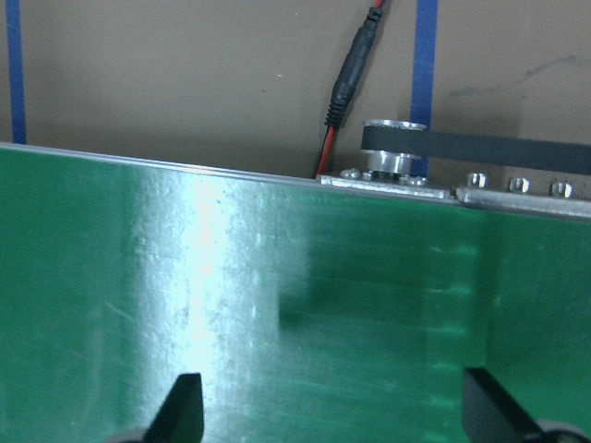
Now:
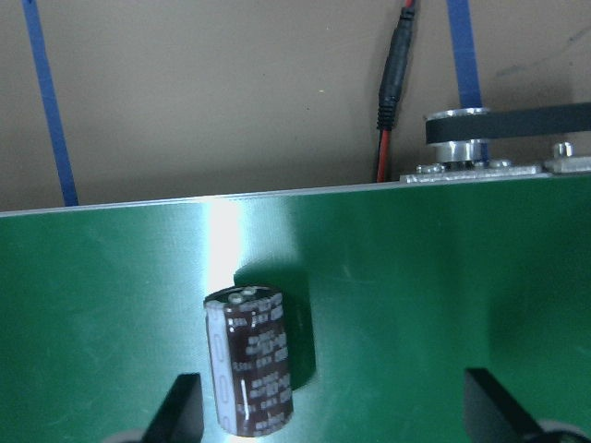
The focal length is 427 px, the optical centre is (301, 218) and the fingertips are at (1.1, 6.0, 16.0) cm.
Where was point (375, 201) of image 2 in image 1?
[287, 195]
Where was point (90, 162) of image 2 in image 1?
[43, 102]
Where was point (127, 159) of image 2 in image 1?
[80, 106]
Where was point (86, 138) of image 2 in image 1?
[43, 77]
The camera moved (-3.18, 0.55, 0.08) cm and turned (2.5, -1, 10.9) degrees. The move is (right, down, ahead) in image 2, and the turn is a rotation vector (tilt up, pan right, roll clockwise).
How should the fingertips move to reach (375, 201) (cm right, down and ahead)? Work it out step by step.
Match in image 1: (287, 195)
Lens distortion: small
With the camera's turn undone = (287, 195) rotated by (-2.5, 1, -10.9) degrees = (292, 216)
Disparity in x = 292 - 375 = -83 px
Pixels from centre = 292 - 301 = -9 px
Depth = (focal length * move right - pixels from centre * move ahead) / disparity = (427 * (-3.18) - (-9) * 0.08) / (-83) = (-1357.86 - (-0.72)) / (-83) = -1357.14 / (-83) = 16.4 cm
Right of the camera = (x - centre x) * depth / focal length = (375 - 301) * 16.4 / 427 = 2.8 cm
Down from the camera = (y - centre y) * depth / focal length = (201 - 218) * 16.4 / 427 = -0.7 cm
From the fingertips = (right, down, depth) - fingertips = (2.8, -0.7, 16.4) - (1.1, 6.0, 16.0) = (1.7, -6.7, 0.4) cm
If I closed now, would that point be between the fingertips? no
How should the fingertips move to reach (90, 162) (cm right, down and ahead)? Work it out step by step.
Match in image 1: (43, 102)
Lens distortion: small
With the camera's turn undone = (43, 102) rotated by (-2.5, 1, -10.9) degrees = (40, 172)
Disparity in x = 40 - 90 = -50 px
Pixels from centre = 40 - 301 = -261 px
Depth = (focal length * move right - pixels from centre * move ahead) / disparity = (427 * (-3.18) - (-261) * 0.08) / (-50) = (-1357.86 - (-20.88)) / (-50) = -1336.98 / (-50) = 26.7 cm
Right of the camera = (x - centre x) * depth / focal length = (90 - 301) * 26.7 / 427 = -13.2 cm
Down from the camera = (y - centre y) * depth / focal length = (162 - 218) * 26.7 / 427 = -3.5 cm
From the fingertips = (right, down, depth) - fingertips = (-13.2, -3.5, 26.7) - (1.1, 6.0, 16.0) = (-14.3, -9.5, 10.7) cm
If I closed now, would that point be between the fingertips? no
